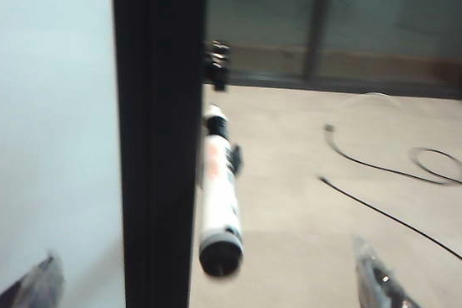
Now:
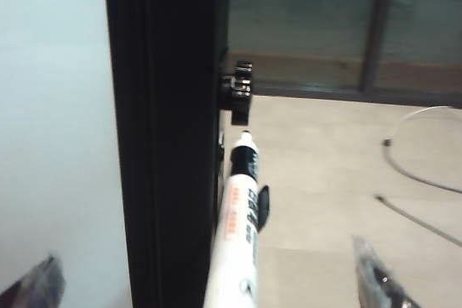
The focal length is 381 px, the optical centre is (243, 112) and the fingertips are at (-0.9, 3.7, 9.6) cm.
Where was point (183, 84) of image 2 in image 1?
[176, 56]
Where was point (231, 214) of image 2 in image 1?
[213, 162]
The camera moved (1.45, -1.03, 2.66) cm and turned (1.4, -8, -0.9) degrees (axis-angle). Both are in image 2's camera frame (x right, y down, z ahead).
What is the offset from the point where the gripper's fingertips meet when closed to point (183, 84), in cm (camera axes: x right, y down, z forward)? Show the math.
In image 1: (176, 56)
Lens distortion: small
Without the rotation = (176, 56) rotated by (-1.4, 8, 0.9) degrees = (231, 66)
Disparity in x = 231 − 183 = 48 px
Pixels from centre = 231 − 243 = -12 px
Depth = (focal length × move right − pixels from centre × move ahead) ÷ disparity = (381 × 1.45 − (-12) × 2.66) ÷ 48 = (552.45 − (-31.92)) ÷ 48 = 584.37 ÷ 48 = 12.2 cm
Right of the camera = (x − centre x) × depth ÷ focal length = (183 − 243) × 12.2 ÷ 381 = -1.9 cm
Down from the camera = (y − centre y) × depth ÷ focal length = (84 − 112) × 12.2 ÷ 381 = -0.9 cm
Offset = (right, down, depth) − fingertips = (-1.9, -0.9, 12.2) − (-0.9, 3.7, 9.6) = (-1.0, -4.6, 2.6) cm
Between the fingers? no
